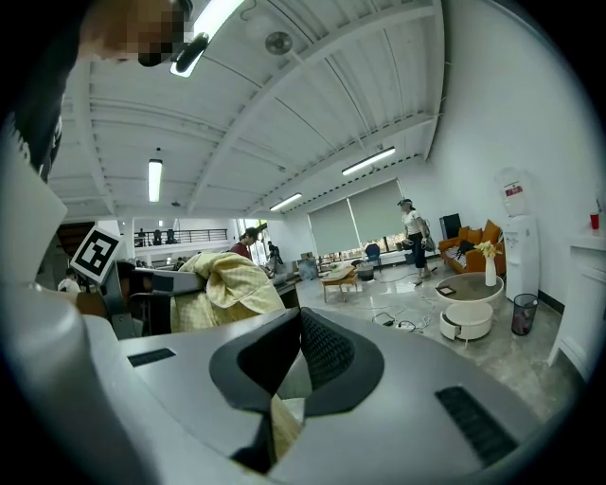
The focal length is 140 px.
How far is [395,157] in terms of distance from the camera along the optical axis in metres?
3.131

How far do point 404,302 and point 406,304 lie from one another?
72mm

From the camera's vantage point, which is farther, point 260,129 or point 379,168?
point 379,168

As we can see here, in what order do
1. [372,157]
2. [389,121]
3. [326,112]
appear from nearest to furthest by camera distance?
[326,112] < [389,121] < [372,157]

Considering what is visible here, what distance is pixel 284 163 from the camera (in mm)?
2709

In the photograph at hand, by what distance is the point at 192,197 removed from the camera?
265.8 cm

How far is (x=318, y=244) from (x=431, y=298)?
12.564 feet

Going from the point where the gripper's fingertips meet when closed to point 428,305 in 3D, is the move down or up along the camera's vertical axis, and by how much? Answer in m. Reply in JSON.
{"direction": "down", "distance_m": 0.774}

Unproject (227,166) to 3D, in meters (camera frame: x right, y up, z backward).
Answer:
(-1.413, 1.396, -2.327)

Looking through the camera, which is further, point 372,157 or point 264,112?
point 372,157

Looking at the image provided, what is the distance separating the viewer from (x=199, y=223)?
13.951 feet

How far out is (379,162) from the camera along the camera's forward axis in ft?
10.851

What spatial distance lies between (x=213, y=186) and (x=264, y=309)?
3.506 metres

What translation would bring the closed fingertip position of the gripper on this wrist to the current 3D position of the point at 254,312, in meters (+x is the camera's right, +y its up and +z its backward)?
(-0.054, -0.036, -0.057)

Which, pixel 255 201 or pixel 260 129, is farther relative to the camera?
pixel 255 201

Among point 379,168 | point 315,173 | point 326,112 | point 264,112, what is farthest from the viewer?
point 379,168

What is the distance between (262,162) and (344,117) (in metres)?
1.644

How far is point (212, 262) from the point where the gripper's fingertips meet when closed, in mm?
124

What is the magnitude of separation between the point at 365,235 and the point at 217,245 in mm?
4927

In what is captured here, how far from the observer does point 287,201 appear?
3812 millimetres

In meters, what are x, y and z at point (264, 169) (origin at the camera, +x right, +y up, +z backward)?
(-0.803, 1.491, -2.745)

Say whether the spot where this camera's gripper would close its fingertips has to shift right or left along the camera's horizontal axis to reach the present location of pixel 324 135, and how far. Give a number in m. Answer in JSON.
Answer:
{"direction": "right", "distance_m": 0.369}

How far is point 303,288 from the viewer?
397.9 centimetres

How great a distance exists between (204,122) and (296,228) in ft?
13.689

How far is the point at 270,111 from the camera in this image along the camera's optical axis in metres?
1.467

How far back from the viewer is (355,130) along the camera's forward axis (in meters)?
2.067

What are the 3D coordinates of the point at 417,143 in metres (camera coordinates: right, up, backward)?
(2.713, 2.323, -2.489)
